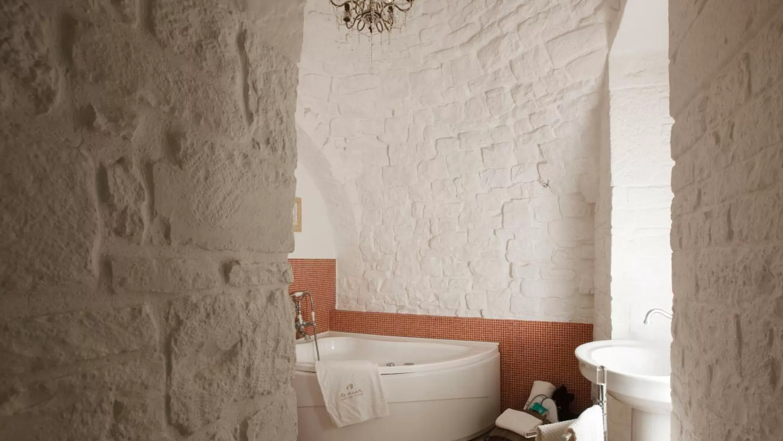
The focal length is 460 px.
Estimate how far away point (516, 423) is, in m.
2.957
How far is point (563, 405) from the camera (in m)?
3.338
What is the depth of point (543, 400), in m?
3.293
